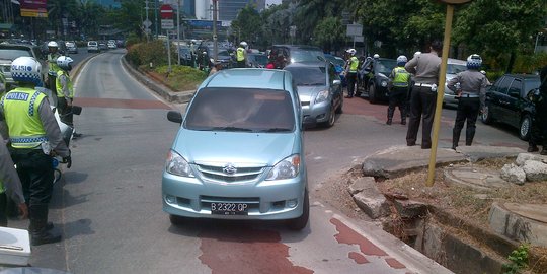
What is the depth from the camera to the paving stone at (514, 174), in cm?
686.7
